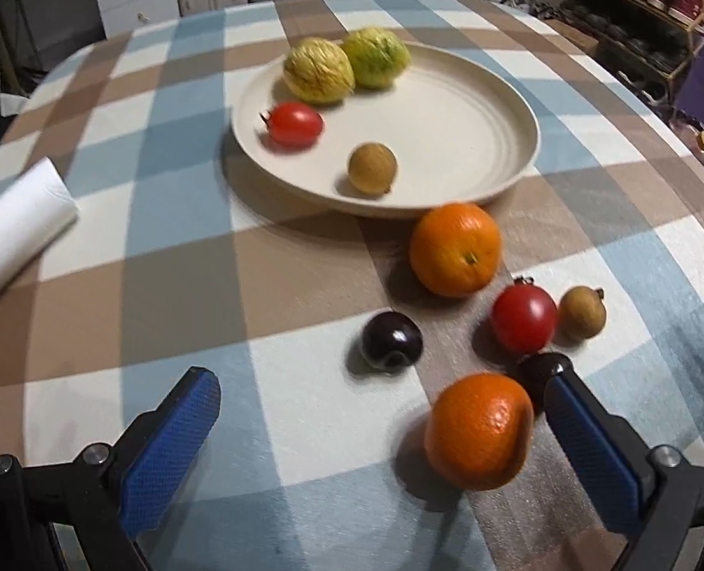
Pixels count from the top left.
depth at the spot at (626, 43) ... 1088 mm
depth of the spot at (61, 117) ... 307 mm
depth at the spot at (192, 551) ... 135 mm
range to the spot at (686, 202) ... 245 mm
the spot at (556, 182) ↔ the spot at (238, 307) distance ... 227 mm
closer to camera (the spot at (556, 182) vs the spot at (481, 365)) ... the spot at (481, 365)
